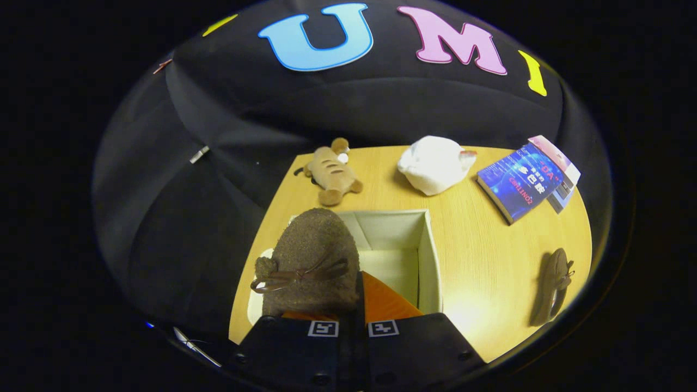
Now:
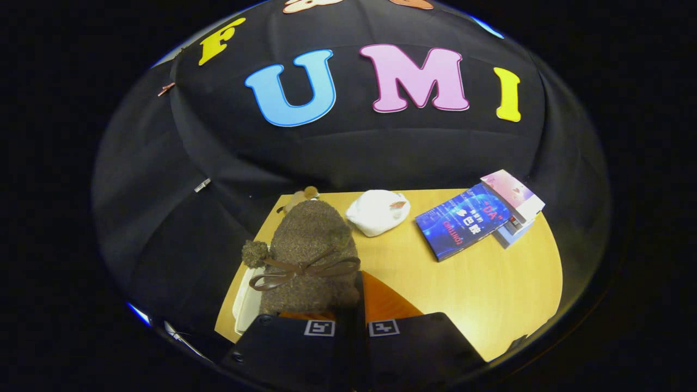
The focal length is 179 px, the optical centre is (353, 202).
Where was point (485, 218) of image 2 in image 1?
[545, 177]
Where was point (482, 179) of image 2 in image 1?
[530, 140]
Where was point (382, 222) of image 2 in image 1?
[447, 176]
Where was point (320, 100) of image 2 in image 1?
[354, 43]
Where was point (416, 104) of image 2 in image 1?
[461, 60]
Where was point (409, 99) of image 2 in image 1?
[453, 54]
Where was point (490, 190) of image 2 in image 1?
[541, 151]
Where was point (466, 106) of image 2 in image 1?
[504, 72]
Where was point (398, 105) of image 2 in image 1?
[443, 57]
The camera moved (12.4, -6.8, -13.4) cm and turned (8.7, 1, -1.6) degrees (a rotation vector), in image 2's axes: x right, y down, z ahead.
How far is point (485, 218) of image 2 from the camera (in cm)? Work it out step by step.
Same point in image 1: (545, 177)
Lens distortion: too large to triangulate
Depth by eye ≈ 40.3 cm
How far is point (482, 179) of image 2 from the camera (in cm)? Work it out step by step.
Same point in image 1: (530, 140)
Lens distortion: too large to triangulate
Depth by eye ≈ 50.8 cm
